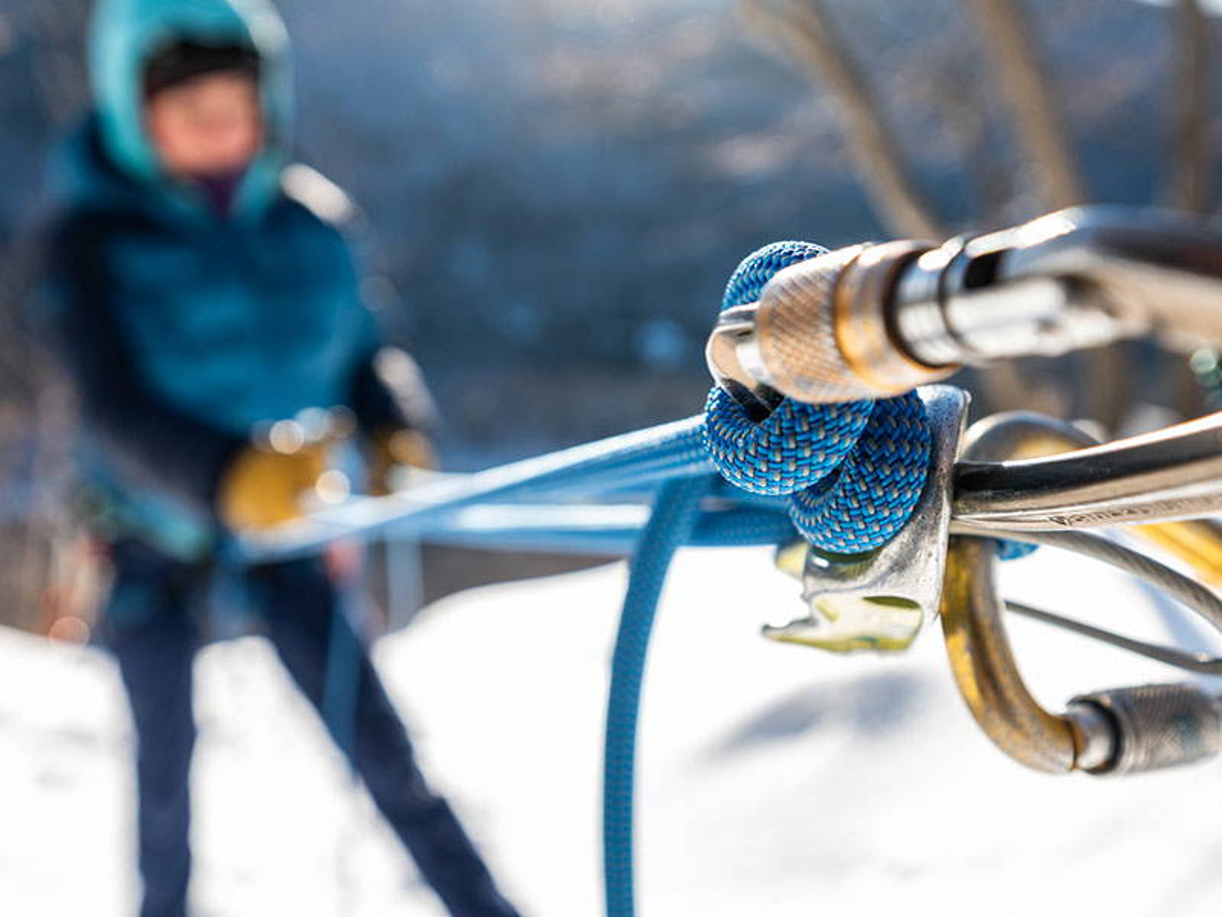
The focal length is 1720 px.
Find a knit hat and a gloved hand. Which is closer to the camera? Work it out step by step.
Knit hat: pixel (196, 63), depth ≈ 248.2 cm
Gloved hand: pixel (269, 485), depth ≈ 221.9 cm
Compare the depths: 221.9 < 248.2
Answer: gloved hand
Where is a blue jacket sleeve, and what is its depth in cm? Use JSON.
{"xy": [118, 385], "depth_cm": 234.7}
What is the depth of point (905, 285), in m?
1.19
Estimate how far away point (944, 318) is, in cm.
117.1
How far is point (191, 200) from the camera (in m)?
2.54
